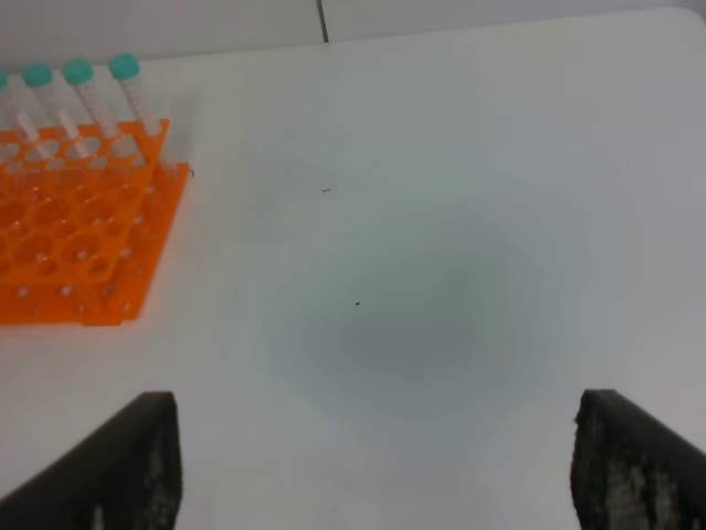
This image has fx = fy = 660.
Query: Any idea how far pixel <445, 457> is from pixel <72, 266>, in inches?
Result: 10.9 in
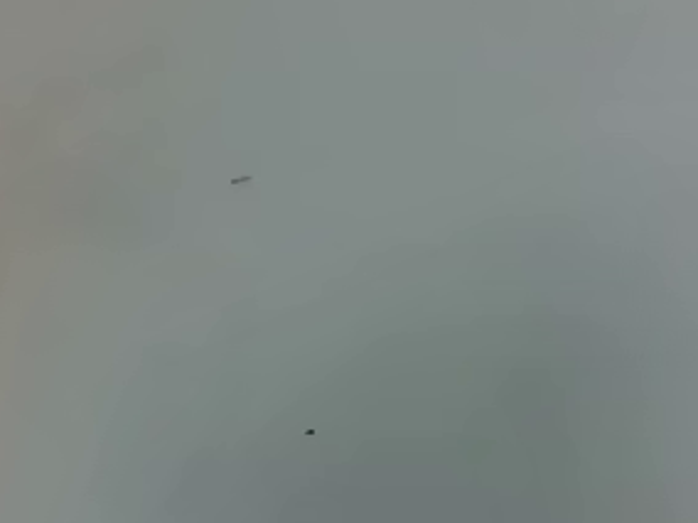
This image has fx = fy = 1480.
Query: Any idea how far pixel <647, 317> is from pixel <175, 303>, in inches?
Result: 6.3 in
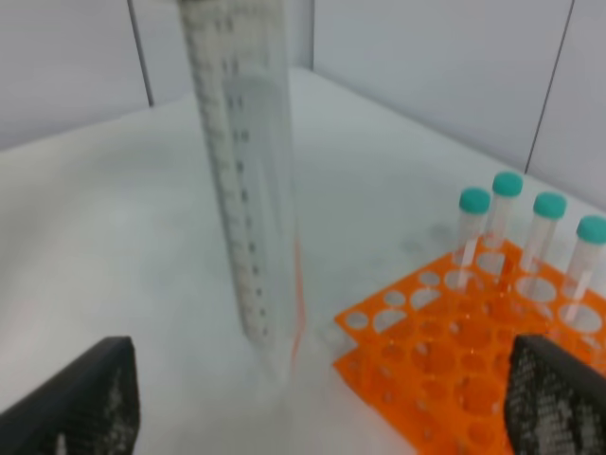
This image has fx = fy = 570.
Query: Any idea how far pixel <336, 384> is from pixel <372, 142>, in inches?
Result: 14.9 in
